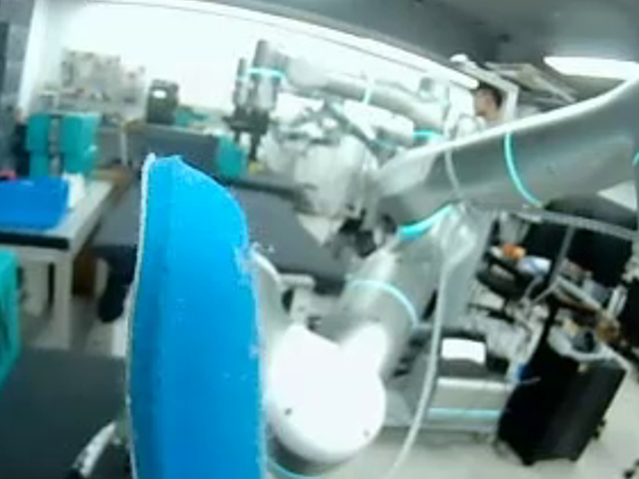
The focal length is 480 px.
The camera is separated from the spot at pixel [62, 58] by 13.7 ft.
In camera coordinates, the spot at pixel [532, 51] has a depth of 15.7 ft.
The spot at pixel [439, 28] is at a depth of 16.5 ft.
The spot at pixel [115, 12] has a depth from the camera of 14.0 ft.
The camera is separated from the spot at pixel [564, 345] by 6.4 ft.
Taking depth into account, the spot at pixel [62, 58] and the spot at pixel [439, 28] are 13.1 ft apart.
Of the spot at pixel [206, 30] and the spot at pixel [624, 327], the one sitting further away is the spot at pixel [206, 30].
